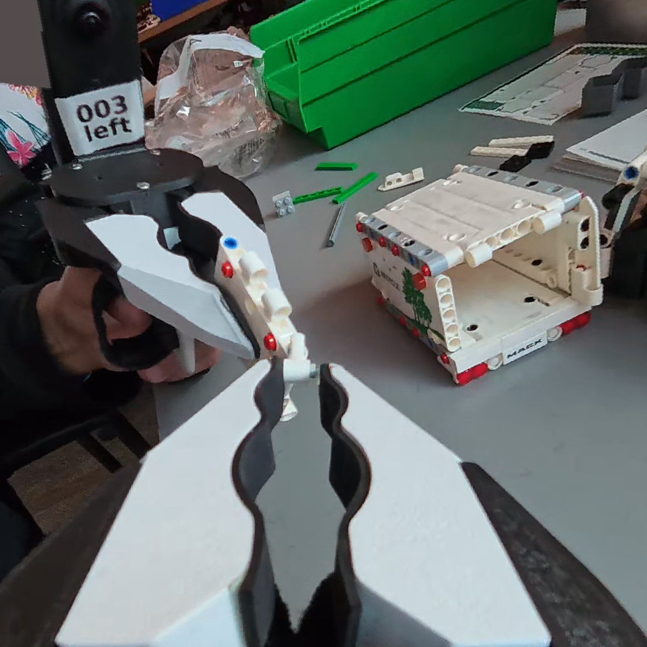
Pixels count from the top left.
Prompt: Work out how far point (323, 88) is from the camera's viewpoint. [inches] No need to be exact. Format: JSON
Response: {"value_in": 21}

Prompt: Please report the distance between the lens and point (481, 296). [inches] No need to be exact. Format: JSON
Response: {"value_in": 11}

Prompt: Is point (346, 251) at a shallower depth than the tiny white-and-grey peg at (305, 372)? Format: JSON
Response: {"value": false}

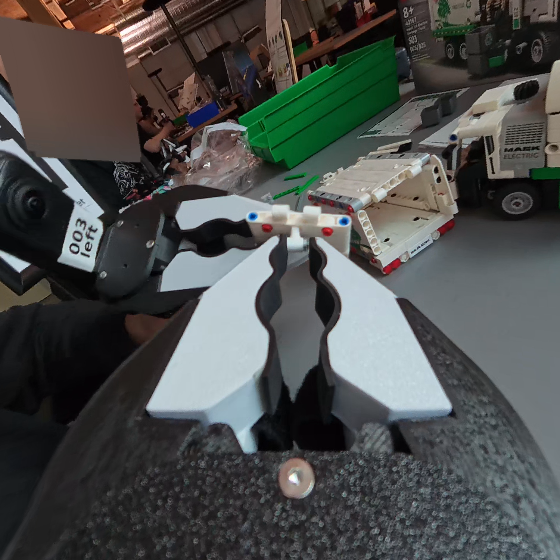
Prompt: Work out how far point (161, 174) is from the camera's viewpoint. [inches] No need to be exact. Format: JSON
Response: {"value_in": 41}

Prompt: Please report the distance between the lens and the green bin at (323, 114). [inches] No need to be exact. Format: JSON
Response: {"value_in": 21}

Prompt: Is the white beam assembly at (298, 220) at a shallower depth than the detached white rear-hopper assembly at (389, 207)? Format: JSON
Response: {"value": true}

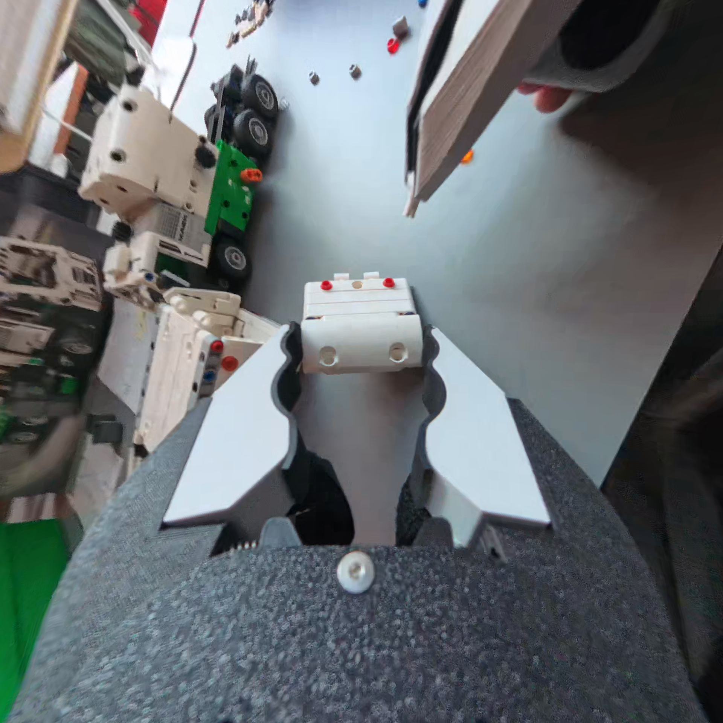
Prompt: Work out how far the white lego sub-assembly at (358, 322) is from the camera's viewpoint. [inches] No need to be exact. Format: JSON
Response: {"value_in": 5}

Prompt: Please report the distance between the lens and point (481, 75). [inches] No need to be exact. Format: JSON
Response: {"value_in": 3}

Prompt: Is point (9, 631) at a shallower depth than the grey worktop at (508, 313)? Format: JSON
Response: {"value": false}

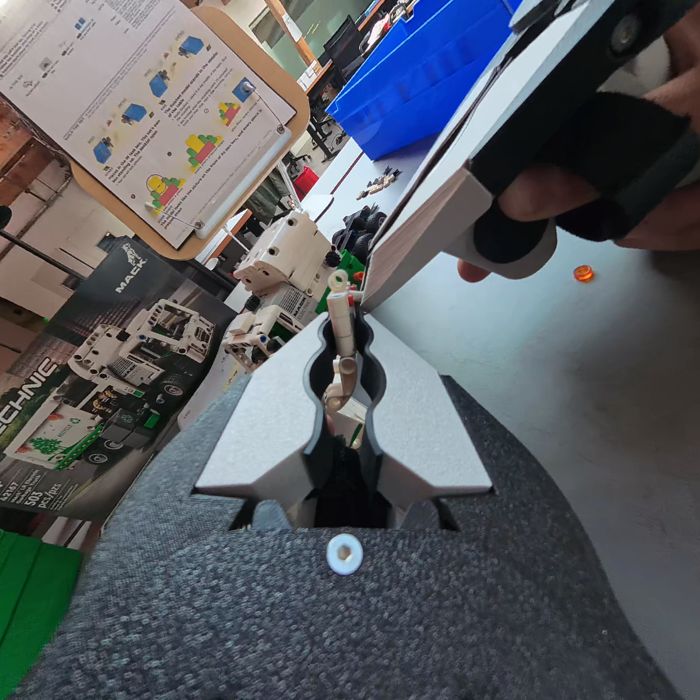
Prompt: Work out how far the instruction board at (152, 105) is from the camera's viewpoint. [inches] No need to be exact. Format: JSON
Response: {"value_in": 18}

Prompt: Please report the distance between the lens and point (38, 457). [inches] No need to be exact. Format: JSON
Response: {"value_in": 14}

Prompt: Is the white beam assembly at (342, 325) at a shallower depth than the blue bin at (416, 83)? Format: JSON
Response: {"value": true}

